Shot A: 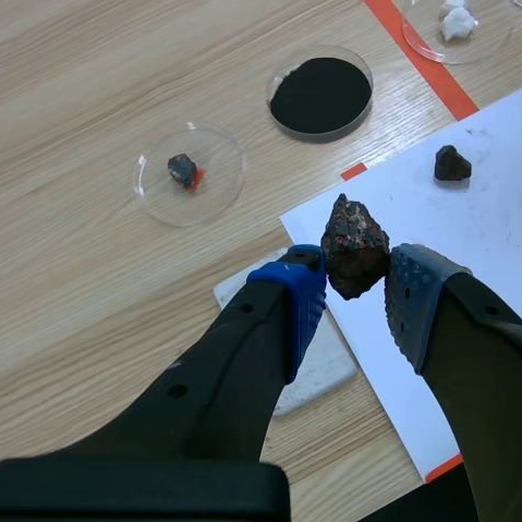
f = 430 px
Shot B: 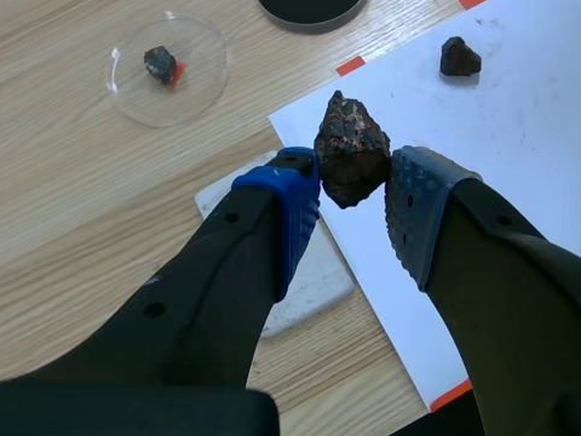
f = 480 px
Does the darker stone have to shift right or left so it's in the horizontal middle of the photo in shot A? left
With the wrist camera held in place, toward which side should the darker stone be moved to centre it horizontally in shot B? left
